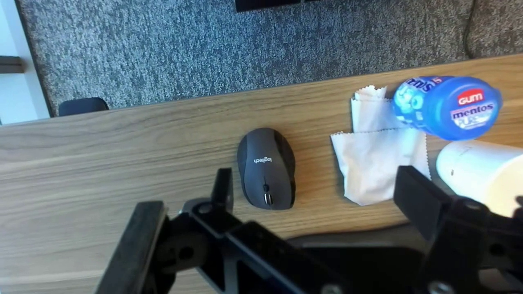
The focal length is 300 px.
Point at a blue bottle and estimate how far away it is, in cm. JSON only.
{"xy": [447, 105], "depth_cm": 25.2}
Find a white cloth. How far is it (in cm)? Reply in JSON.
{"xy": [385, 145], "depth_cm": 35.4}
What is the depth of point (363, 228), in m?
0.385
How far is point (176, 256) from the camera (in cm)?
11.0
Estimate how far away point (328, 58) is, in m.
1.036
